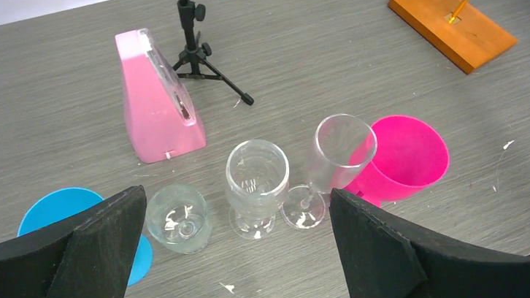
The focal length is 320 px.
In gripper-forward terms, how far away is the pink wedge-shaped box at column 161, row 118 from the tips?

around 0.223 m

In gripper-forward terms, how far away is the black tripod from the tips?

around 0.359 m

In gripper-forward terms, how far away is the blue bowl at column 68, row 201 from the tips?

around 0.086 m

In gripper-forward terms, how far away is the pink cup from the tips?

around 0.144 m

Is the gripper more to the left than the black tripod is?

no

